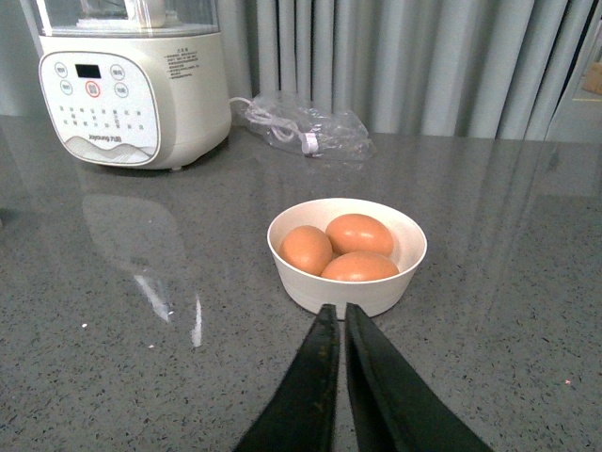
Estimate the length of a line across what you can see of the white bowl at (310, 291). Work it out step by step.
Physical size ≈ 10.8 cm
Opposite edges: (277, 265), (426, 248)
Apparent size = sqrt((426 - 277)^2 + (265 - 248)^2) = 150 px
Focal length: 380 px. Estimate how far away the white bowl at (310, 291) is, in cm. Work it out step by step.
Depth = focal length * physical size / apparent size = 380 * 10.8 / 150 = 27.4 cm
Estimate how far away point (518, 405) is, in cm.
21.3
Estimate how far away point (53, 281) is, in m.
0.310
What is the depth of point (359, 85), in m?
0.666
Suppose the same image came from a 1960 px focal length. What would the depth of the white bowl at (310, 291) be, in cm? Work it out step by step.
Depth = focal length * physical size / apparent size = 1960 * 10.8 / 150 = 141.1 cm
